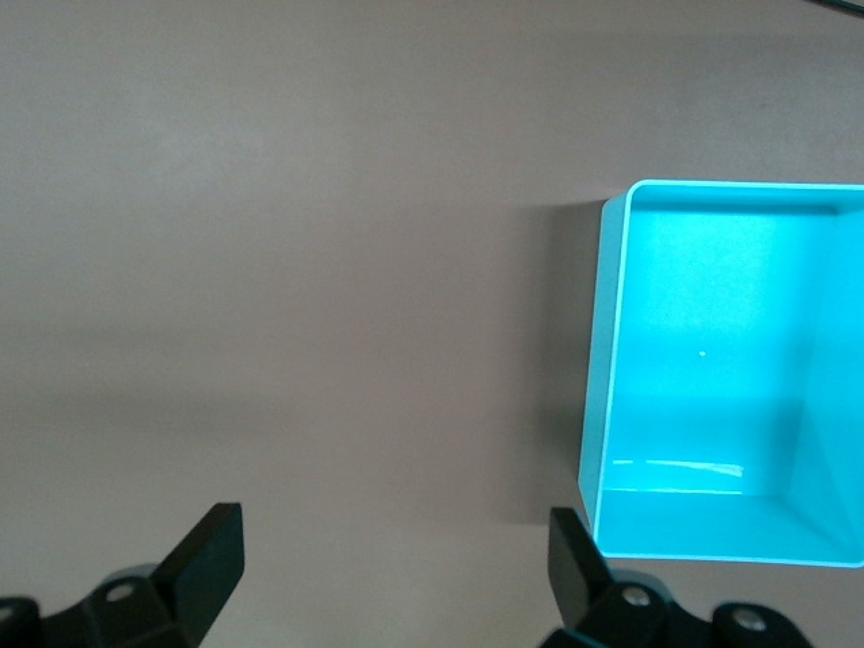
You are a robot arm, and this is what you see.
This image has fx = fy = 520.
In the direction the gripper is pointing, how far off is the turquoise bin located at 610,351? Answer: 252 millimeters
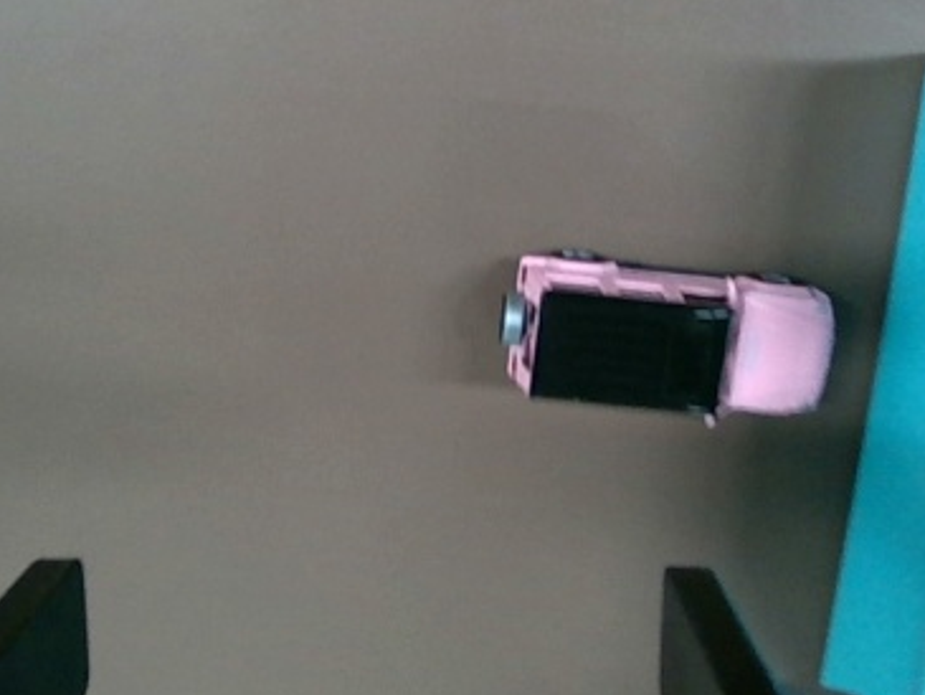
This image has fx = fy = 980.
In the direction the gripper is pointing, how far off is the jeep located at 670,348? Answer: 196 millimeters
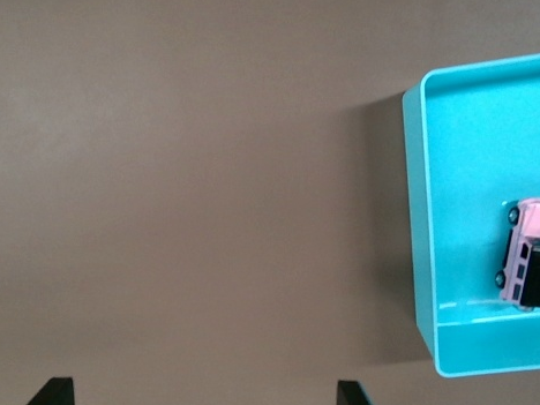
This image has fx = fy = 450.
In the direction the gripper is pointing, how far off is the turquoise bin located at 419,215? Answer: 327 millimeters
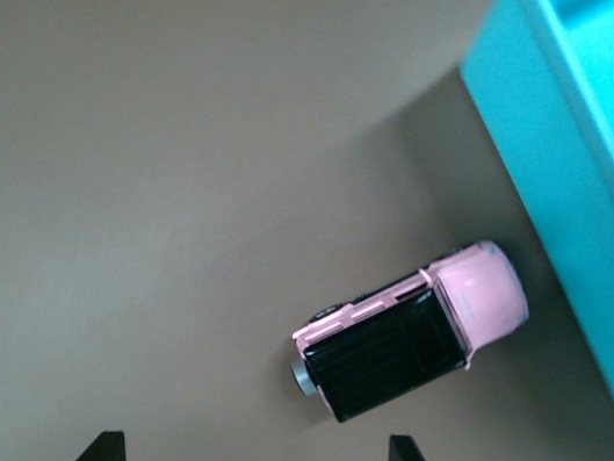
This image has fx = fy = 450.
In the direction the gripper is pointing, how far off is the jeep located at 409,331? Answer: 65 millimeters
